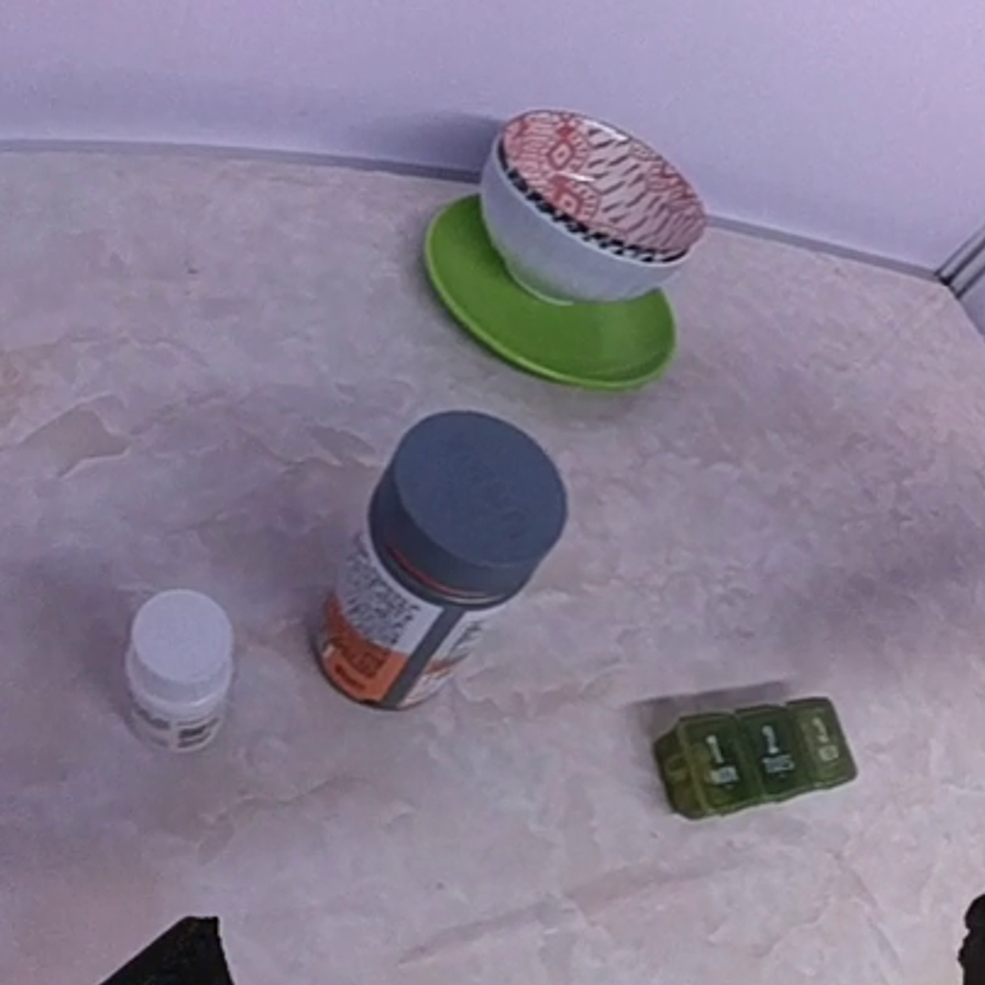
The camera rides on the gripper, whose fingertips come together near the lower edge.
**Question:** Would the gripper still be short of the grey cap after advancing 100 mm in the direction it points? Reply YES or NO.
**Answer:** YES

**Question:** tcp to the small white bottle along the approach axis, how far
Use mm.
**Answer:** 124

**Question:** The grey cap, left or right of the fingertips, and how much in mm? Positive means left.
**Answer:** +32

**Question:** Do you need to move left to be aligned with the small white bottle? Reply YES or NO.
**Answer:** YES

